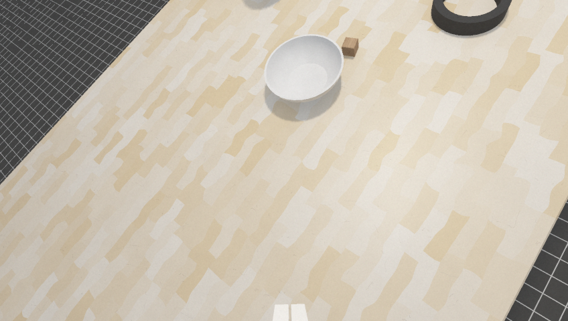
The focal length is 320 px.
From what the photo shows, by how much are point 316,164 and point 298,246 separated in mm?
114

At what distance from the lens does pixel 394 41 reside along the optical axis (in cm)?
48.6

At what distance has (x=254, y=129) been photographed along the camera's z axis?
1.609 feet

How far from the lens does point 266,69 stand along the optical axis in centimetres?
48.2

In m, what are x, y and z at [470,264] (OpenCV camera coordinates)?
(0.203, 0.114, 0.346)

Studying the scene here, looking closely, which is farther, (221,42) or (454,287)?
(221,42)

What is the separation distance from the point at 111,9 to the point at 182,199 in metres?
1.91

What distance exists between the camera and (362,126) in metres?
0.44

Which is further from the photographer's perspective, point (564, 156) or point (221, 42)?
point (221, 42)

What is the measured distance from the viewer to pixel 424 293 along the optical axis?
0.35 metres

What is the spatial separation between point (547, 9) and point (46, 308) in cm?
83.1

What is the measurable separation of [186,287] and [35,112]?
5.863 feet

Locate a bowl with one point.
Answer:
[304,67]

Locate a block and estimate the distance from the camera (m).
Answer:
[349,47], 0.479 m

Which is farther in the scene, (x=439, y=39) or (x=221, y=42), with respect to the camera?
(x=221, y=42)

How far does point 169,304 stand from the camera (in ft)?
1.37

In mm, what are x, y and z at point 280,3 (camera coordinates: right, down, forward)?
(-7, -290, 585)

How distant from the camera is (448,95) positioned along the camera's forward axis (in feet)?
1.41

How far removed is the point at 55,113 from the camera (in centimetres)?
163.6
